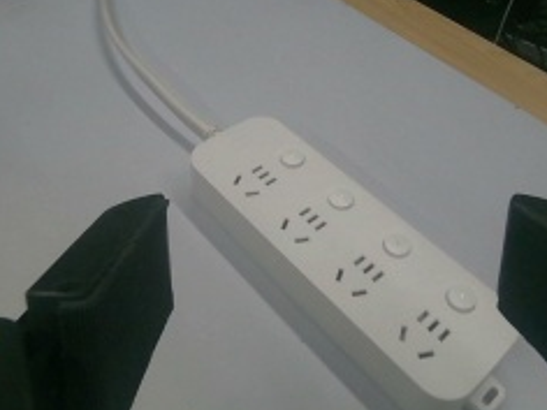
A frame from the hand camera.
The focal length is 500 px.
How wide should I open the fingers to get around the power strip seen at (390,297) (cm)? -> That'd be about 7.0cm.
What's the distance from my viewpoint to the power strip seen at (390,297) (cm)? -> I'd estimate 24.3cm.
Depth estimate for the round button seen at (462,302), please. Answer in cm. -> Its depth is about 24.0cm.
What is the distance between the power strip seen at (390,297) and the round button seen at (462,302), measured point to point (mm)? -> roughly 34mm
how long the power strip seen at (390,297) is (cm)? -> Around 20.9cm, longest side.
